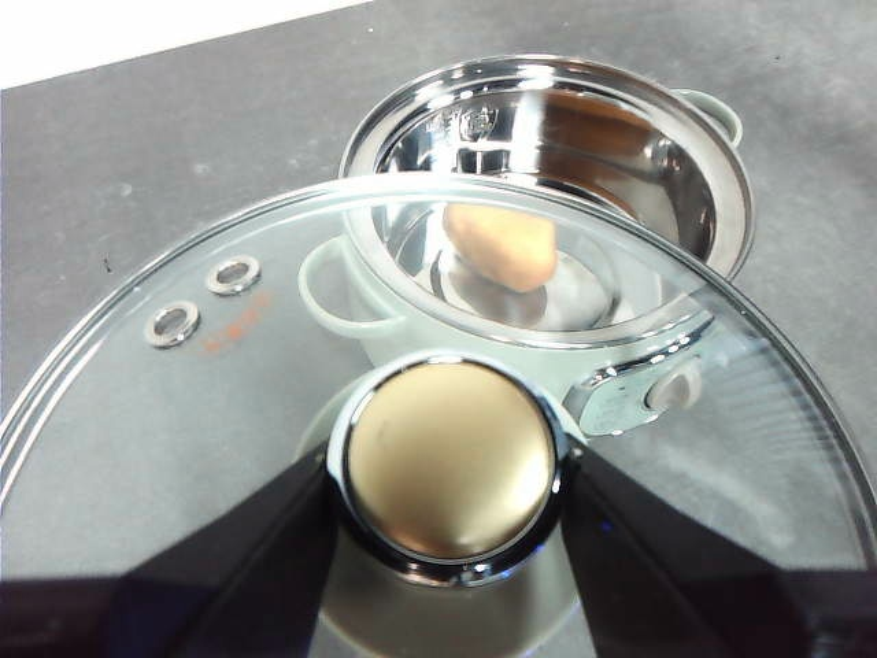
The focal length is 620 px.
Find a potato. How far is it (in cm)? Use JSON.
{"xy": [510, 246], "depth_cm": 40.2}
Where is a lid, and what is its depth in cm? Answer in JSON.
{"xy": [189, 387], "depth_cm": 43.4}
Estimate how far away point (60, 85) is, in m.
0.64
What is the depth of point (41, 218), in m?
0.53
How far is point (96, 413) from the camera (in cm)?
42.5
